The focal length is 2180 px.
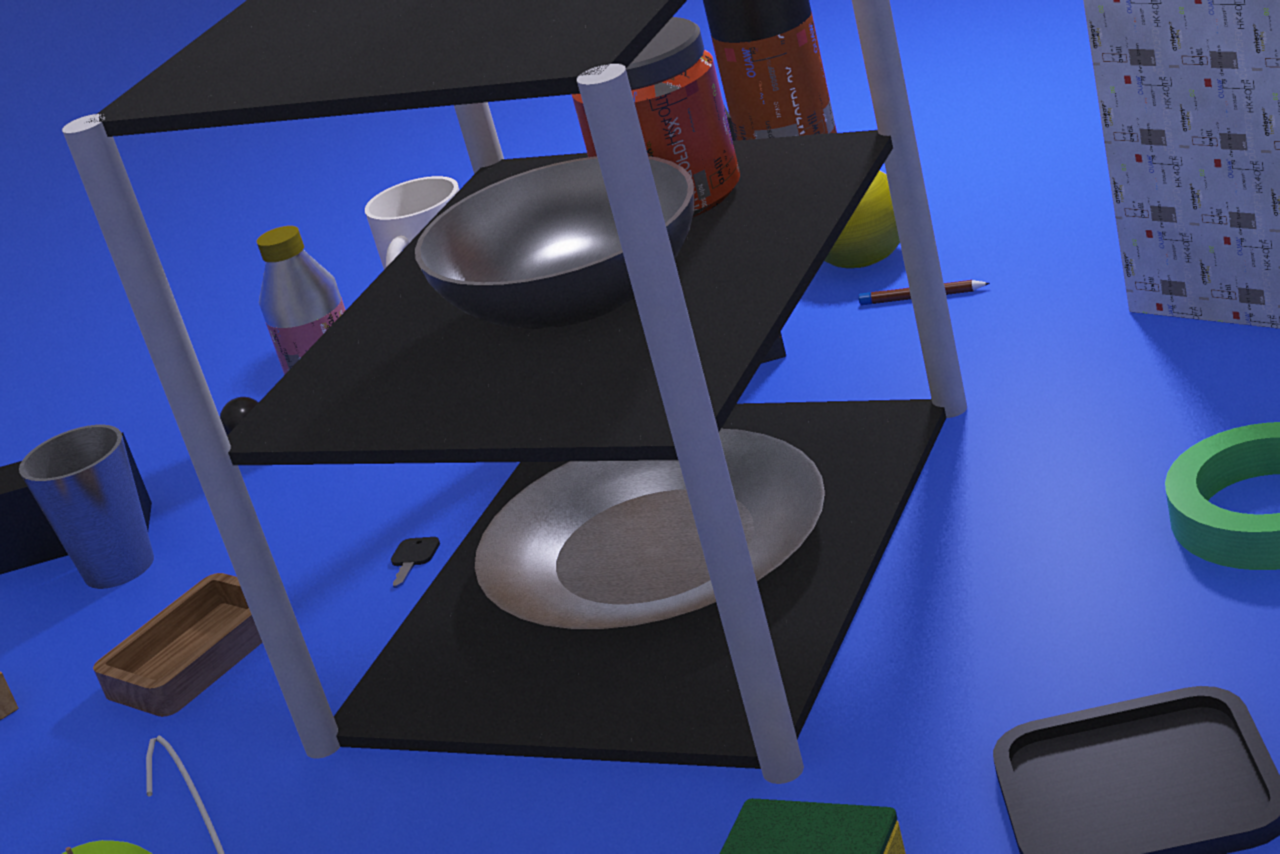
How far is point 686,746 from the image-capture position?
43.53 inches

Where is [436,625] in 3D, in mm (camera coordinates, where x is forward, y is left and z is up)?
(1262, 118, -115)

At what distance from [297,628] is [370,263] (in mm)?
670

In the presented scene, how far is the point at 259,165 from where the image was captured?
205.6 centimetres

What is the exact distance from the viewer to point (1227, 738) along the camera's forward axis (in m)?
1.020

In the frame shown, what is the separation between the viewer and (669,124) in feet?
3.898

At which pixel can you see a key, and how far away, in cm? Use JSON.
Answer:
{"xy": [413, 556], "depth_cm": 134.7}

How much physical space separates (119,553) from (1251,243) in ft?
2.409

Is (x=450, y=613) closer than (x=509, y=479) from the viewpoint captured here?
Yes

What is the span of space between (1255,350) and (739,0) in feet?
1.515

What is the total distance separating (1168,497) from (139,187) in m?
1.221

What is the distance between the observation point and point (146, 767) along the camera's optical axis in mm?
1216

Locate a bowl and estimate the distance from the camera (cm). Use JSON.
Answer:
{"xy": [543, 242], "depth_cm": 120.6}

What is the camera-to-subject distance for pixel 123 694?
4.186ft

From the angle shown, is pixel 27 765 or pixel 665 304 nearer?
pixel 665 304

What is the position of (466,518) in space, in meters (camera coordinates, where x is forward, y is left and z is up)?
(1.378, 0.110, -0.058)

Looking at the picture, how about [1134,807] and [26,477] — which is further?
[26,477]

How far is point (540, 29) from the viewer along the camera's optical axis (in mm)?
980

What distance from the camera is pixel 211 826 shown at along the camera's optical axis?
1152mm
